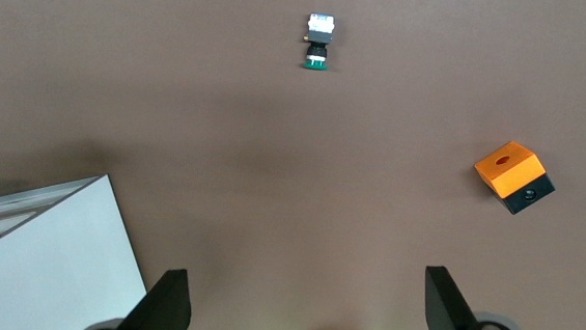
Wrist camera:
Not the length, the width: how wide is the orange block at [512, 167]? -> 7.7cm
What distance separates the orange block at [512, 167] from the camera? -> 56.2cm
